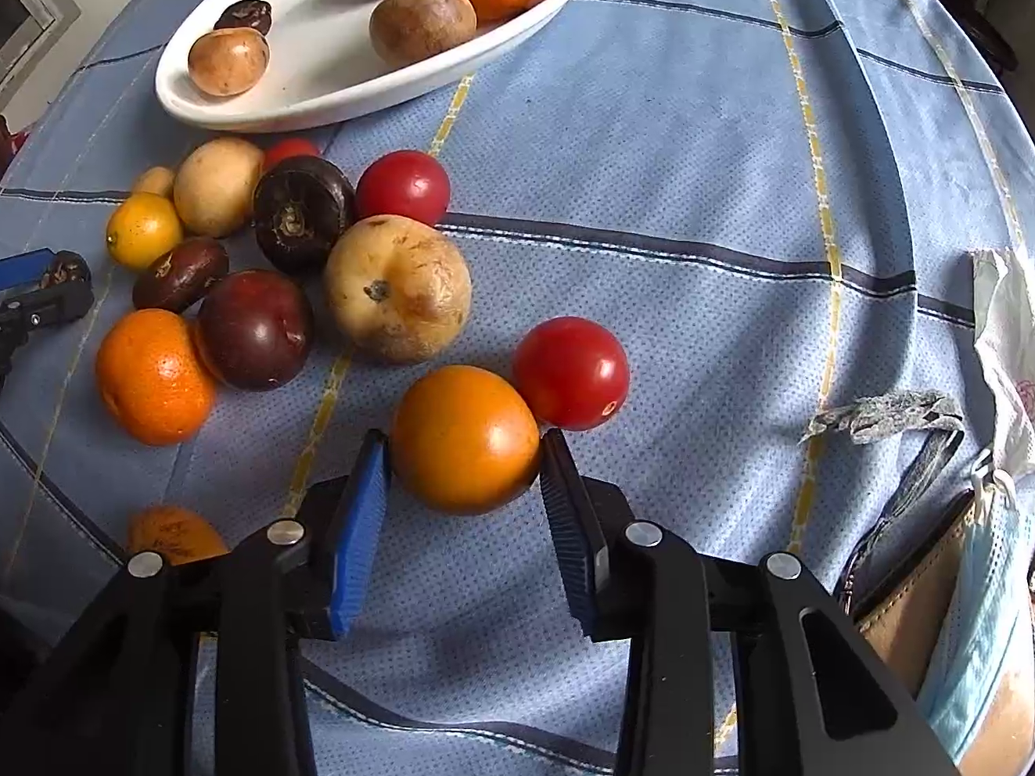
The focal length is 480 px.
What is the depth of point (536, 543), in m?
0.121
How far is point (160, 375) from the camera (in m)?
0.127
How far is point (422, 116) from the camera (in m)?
0.195
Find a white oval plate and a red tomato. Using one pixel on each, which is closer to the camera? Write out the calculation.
White oval plate: at (327, 75), depth ≈ 21.0 cm
Red tomato: at (570, 365), depth ≈ 11.6 cm
Comparison: 11.6 < 21.0
Closer: red tomato
